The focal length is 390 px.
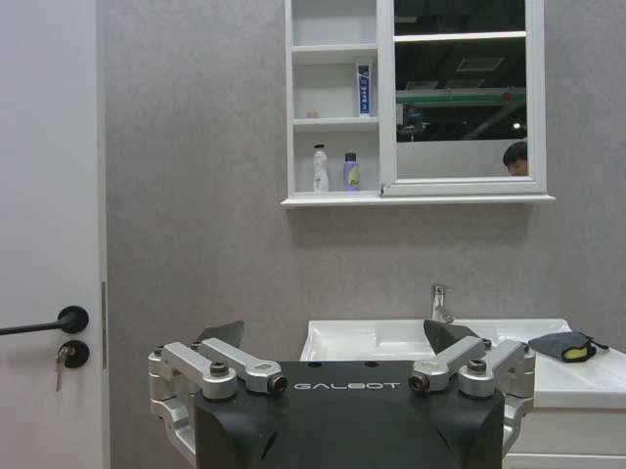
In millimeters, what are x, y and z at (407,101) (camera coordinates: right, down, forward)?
(265, -401, 1106)

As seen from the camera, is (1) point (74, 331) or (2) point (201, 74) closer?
(1) point (74, 331)

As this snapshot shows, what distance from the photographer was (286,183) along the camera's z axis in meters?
1.211

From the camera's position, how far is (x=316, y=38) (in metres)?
1.178

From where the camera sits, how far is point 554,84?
115.2cm

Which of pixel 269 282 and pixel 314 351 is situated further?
pixel 269 282

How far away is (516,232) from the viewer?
1176mm

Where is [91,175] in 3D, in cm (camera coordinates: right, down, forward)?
(-38.2, -11.0, 64.9)

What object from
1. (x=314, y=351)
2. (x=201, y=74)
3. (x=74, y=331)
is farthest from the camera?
(x=201, y=74)

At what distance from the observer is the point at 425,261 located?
1190 millimetres

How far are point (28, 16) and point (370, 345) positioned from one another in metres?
1.070

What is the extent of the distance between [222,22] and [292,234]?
27.64 inches

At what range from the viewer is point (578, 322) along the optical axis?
3.852ft

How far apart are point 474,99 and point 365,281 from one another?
0.625 metres

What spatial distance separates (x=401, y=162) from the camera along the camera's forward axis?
111.6 centimetres

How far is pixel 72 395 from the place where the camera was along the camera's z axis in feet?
2.102

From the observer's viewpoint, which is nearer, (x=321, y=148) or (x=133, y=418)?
(x=321, y=148)

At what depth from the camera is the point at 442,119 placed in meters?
1.108

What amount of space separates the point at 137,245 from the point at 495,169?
1.128m

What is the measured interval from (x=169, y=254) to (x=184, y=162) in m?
0.300

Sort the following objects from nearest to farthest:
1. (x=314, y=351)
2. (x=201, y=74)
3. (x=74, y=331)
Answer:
1. (x=74, y=331)
2. (x=314, y=351)
3. (x=201, y=74)

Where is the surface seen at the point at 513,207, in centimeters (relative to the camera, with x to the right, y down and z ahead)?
(60.6, -9.9, 117.4)

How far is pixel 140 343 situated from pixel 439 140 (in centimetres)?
113.7
